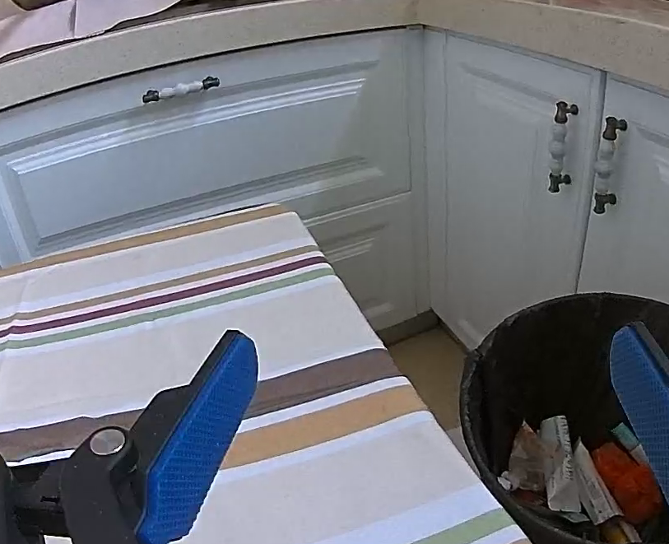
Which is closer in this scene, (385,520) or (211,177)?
(385,520)

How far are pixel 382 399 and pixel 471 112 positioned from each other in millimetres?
579

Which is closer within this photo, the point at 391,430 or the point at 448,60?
the point at 391,430

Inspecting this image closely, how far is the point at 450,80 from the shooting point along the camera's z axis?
2.503 feet

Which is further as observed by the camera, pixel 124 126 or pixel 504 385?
pixel 124 126

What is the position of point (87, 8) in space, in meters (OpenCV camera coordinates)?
(-0.432, -0.406, 0.683)

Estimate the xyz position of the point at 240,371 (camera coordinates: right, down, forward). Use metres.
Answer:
(-0.022, 0.023, 0.113)

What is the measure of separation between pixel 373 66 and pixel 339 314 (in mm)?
567

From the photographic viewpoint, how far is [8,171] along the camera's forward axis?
667 mm

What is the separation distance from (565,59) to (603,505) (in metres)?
0.499

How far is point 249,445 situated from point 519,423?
0.305 m

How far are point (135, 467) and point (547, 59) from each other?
62.3 centimetres

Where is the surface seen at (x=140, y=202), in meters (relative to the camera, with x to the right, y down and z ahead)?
(-0.318, -0.102, 0.771)

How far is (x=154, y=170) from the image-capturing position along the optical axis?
0.754 meters

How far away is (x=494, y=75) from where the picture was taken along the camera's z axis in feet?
2.146

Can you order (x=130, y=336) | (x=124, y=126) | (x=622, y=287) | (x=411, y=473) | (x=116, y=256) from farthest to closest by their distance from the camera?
(x=124, y=126) → (x=622, y=287) → (x=116, y=256) → (x=130, y=336) → (x=411, y=473)

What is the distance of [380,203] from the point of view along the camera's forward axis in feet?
3.090

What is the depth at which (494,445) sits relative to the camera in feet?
1.456

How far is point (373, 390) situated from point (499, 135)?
1.712 ft

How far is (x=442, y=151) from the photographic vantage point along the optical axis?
0.860 metres

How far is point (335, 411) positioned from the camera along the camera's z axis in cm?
29.3

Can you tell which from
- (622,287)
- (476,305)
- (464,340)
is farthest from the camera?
(464,340)

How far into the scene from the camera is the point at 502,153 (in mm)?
700
